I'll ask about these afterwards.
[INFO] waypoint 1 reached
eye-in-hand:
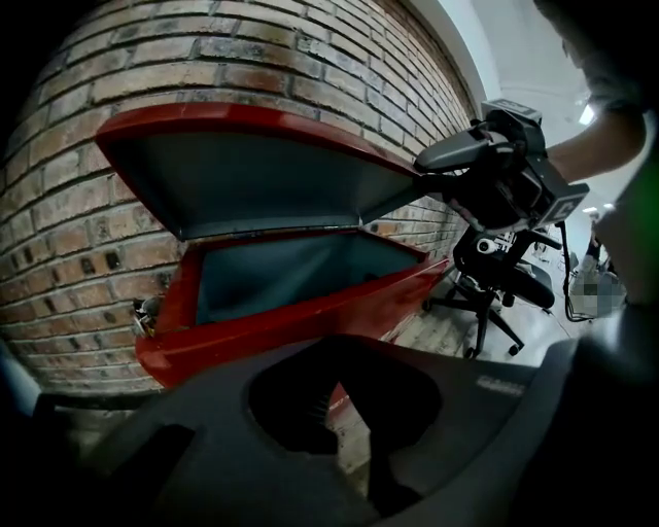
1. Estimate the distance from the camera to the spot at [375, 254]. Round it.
32 cm
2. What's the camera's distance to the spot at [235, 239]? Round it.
21 cm
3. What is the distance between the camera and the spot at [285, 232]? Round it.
26 cm
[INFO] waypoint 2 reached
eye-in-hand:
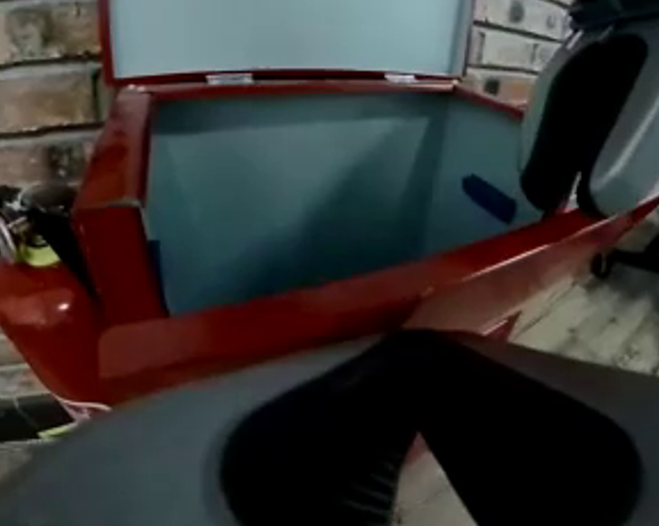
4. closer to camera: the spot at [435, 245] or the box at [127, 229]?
the box at [127, 229]
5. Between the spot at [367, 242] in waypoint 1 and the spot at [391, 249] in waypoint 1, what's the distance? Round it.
6 cm
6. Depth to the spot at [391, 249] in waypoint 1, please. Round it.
28 cm
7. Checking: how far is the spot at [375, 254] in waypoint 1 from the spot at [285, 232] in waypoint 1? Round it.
19 cm
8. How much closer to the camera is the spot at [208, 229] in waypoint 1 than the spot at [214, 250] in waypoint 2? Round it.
17 cm
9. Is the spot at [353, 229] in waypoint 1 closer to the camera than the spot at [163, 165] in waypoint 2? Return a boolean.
false
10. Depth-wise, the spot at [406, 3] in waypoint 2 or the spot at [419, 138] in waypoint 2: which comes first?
the spot at [406, 3] in waypoint 2
